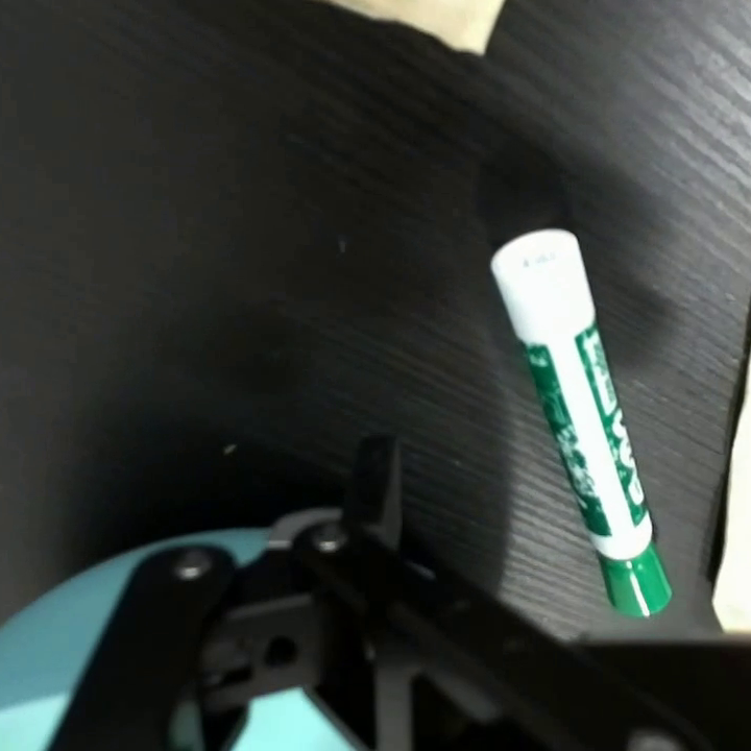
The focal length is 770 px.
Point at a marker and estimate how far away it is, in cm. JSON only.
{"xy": [538, 269], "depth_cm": 14.9}
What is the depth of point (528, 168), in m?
0.157
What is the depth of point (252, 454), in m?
0.191
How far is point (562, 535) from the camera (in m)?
0.219
